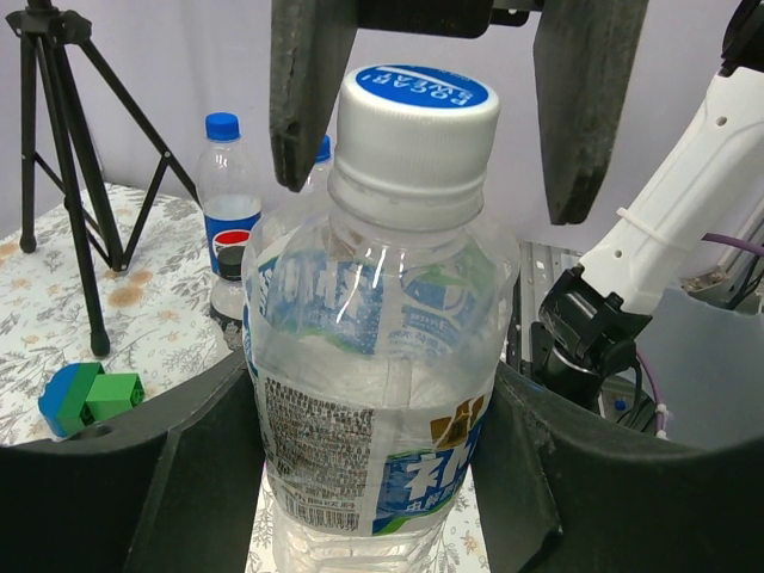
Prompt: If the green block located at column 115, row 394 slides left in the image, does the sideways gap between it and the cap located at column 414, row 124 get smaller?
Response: no

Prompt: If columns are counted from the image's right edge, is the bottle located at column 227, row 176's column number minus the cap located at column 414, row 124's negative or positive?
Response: positive

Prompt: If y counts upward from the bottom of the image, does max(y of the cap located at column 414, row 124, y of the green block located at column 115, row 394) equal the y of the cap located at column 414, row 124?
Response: yes

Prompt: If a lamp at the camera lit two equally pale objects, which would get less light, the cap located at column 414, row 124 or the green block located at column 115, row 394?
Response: the green block

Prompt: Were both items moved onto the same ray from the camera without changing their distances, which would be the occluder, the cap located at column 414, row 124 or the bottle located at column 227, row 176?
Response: the cap

